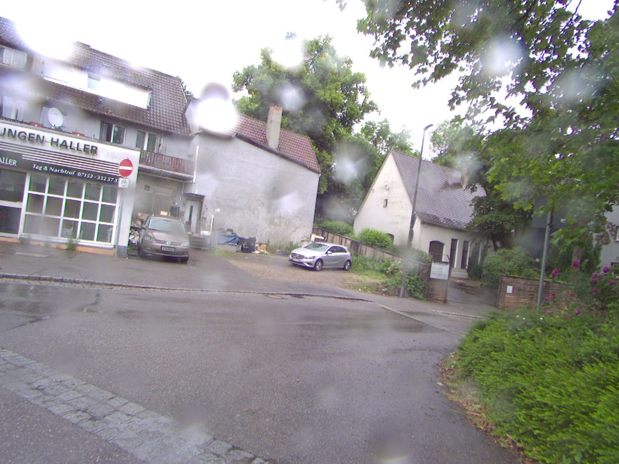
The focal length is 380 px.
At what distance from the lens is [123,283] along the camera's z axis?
29.4 ft

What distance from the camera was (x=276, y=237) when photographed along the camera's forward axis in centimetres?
2749

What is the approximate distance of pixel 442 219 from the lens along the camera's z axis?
31.9m

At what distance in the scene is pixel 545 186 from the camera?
7.46 m

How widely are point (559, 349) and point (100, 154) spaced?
47.2 ft

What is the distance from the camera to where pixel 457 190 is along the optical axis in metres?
36.3

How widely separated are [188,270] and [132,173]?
3672 mm

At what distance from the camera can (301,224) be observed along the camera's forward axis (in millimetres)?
28386

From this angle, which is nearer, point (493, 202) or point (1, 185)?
point (1, 185)

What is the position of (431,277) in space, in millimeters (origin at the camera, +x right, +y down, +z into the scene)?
(6181, 2208, 19123)

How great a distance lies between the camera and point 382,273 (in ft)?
68.5

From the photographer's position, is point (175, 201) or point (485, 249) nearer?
point (175, 201)

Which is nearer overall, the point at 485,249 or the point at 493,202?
the point at 493,202

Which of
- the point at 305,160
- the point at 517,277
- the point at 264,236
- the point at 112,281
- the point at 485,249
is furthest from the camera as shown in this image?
the point at 485,249

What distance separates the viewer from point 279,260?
2311 centimetres

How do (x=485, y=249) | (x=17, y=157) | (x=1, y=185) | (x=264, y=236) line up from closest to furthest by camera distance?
1. (x=17, y=157)
2. (x=1, y=185)
3. (x=264, y=236)
4. (x=485, y=249)

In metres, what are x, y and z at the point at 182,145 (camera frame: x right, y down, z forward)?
(-8.29, -5.43, 25.22)

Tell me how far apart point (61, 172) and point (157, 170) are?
10984 mm

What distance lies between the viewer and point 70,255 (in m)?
12.0

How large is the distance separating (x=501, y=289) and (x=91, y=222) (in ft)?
64.3

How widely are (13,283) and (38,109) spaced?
59.4 ft

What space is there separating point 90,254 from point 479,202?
26304 mm

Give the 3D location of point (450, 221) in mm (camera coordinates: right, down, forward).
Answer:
(11908, -858, 32225)
